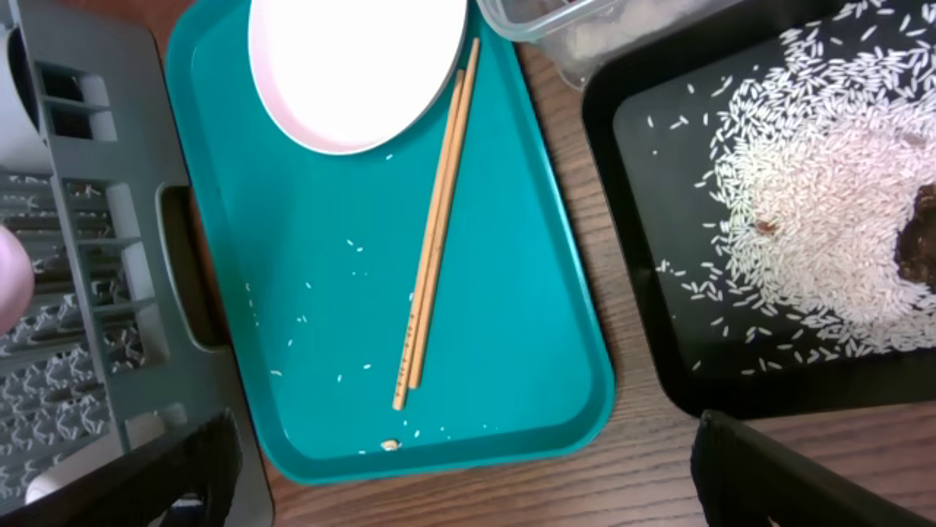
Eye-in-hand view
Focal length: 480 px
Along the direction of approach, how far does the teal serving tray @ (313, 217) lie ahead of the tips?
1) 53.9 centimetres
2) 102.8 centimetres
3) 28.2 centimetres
3
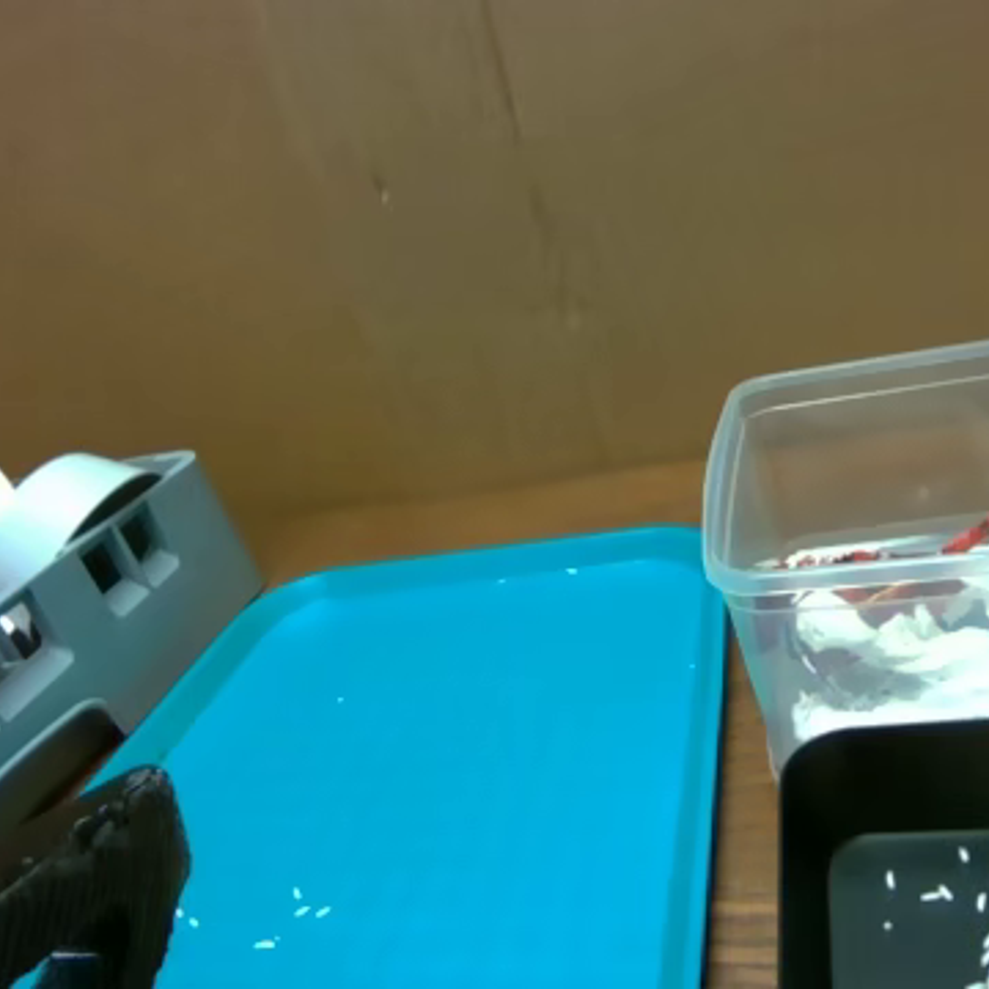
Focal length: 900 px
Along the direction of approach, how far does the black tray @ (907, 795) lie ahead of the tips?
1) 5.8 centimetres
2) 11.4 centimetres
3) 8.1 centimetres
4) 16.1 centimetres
4
